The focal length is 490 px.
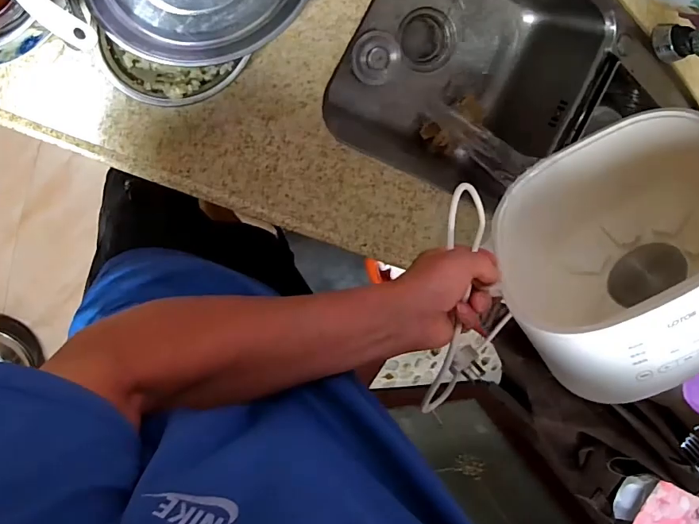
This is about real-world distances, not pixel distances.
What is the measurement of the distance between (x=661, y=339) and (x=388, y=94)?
561mm

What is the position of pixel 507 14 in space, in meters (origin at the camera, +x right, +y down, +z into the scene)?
(0.275, -0.422, 0.736)

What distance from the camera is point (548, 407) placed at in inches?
33.14

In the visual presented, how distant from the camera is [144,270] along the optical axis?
1.574 feet

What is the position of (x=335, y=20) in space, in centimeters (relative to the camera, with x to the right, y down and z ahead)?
(-1.5, -24.7, 46.2)

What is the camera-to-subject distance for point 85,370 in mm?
263

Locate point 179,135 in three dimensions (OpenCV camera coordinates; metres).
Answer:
(-0.175, -0.128, 0.471)

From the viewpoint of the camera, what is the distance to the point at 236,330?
0.31 meters

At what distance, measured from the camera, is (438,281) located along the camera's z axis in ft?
1.24

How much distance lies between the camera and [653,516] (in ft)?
2.08

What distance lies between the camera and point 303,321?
13.04 inches

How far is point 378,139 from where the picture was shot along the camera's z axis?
0.77 meters

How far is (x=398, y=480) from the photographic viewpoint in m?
0.29
